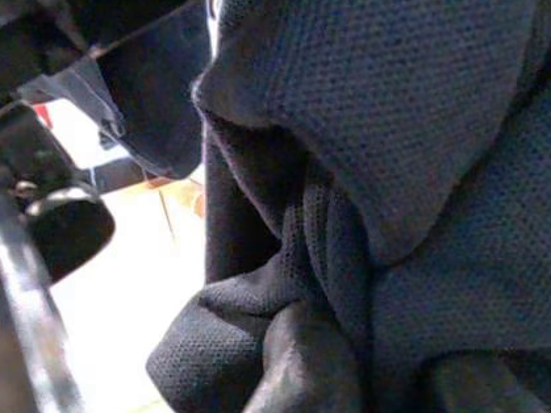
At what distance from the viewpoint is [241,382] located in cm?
9.2

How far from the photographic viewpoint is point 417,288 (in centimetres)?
6.7

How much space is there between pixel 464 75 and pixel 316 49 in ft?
0.052

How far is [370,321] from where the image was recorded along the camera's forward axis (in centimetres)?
7.1

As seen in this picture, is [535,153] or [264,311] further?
[264,311]

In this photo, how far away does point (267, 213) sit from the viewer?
0.288 feet

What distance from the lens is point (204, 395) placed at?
0.310ft

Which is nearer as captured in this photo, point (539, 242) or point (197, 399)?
point (539, 242)

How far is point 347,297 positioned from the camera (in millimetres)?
72

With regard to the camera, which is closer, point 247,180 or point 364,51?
point 364,51

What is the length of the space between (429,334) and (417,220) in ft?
0.047

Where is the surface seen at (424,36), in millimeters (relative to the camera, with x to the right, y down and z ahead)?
(15, -17, 54)

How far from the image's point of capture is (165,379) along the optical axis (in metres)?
0.098

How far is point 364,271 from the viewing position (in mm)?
72

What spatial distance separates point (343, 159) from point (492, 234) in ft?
0.067

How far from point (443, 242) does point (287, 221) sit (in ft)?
0.089

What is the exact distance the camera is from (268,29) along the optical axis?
59 millimetres

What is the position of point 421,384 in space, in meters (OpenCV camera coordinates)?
(0.018, 0.022, 0.066)

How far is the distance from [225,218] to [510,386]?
6.1 centimetres

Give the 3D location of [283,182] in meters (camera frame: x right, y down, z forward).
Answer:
(0.001, -0.004, 0.081)
